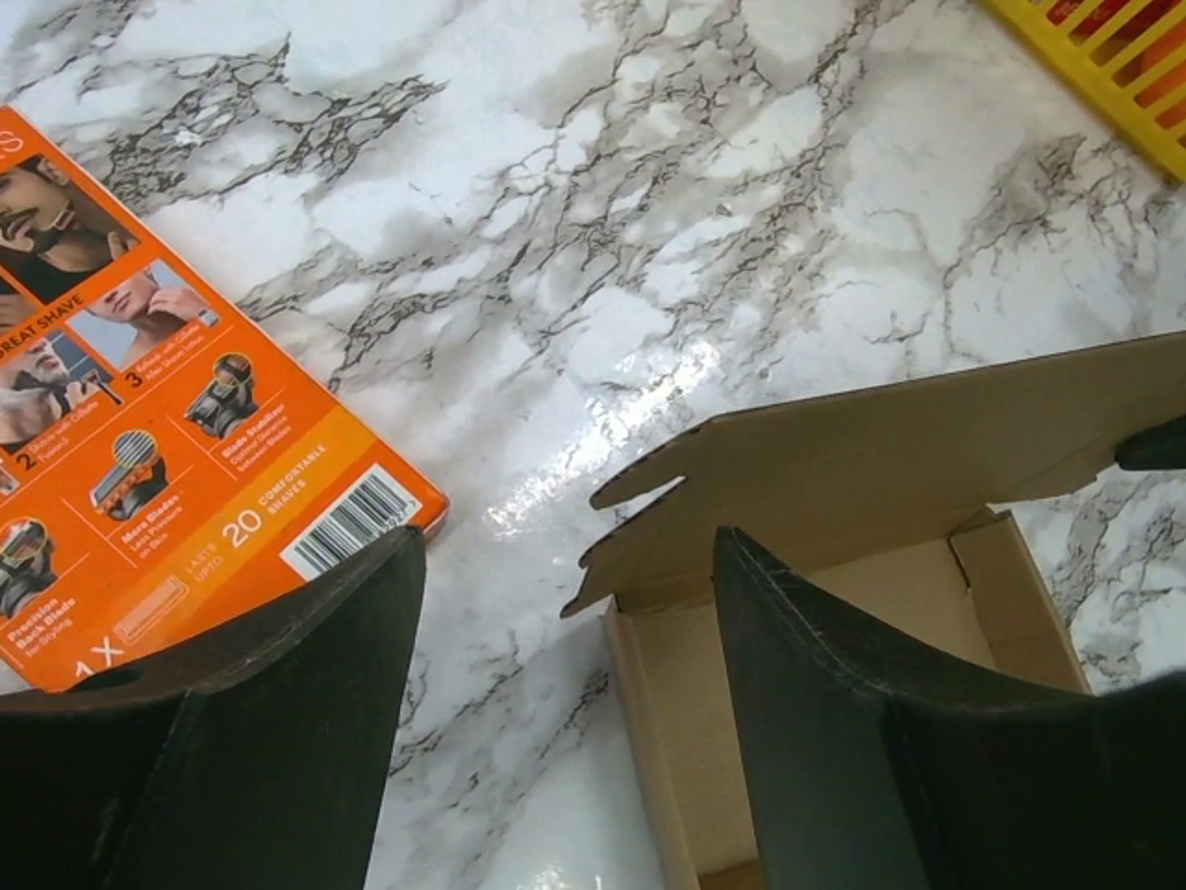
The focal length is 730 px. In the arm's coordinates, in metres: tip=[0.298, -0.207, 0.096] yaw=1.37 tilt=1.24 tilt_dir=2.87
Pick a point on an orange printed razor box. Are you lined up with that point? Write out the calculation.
Orange printed razor box: pixel (188, 477)
Spot straight below the gripper: (521, 605)
Offset right in the picture ≈ -0.092 m
Offset up in the picture ≈ 0.026 m
Picture right, in the arm's axes = (cos(yaw), sin(yaw)) = (cos(1.37), sin(1.37)) = (0.199, 0.980)
Picture up, in the arm's axes = (-sin(yaw), cos(yaw)) = (-0.980, 0.199)
Move = offset right · picture right + offset up · picture up = -0.092 · (0.199, 0.980) + 0.026 · (-0.980, 0.199) = (-0.044, -0.085) m
Target = tip + move = (0.298, -0.207) + (-0.044, -0.085) = (0.254, -0.292) m
Distance to move = √((-0.044)² + (-0.085)²) = 0.096 m
Lined up (within 0.02 m)? 0.096 ≥ 0.02, so no
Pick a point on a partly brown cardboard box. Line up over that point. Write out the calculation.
Partly brown cardboard box: pixel (871, 486)
Spot straight below the gripper: (521, 605)
Offset right in the picture ≈ 0.077 m
Offset up in the picture ≈ 0.020 m
Picture right, in the arm's axes = (cos(yaw), sin(yaw)) = (cos(1.37), sin(1.37)) = (0.199, 0.980)
Picture up, in the arm's axes = (-sin(yaw), cos(yaw)) = (-0.980, 0.199)
Move = offset right · picture right + offset up · picture up = 0.077 · (0.199, 0.980) + 0.020 · (-0.980, 0.199) = (-0.004, 0.079) m
Target = tip + move = (0.298, -0.207) + (-0.004, 0.079) = (0.294, -0.128) m
Distance to move = √((-0.004)² + 0.079²) = 0.079 m
Lined up before moving (within 0.02 m)? 0.079 ≥ 0.02, so no
